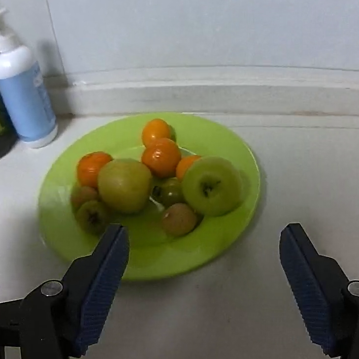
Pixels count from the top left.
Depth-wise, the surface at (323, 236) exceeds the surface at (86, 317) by 17.1 centimeters.
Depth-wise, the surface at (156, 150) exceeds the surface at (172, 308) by 7.3 centimeters.
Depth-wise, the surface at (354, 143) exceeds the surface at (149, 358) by 13.6 centimeters.
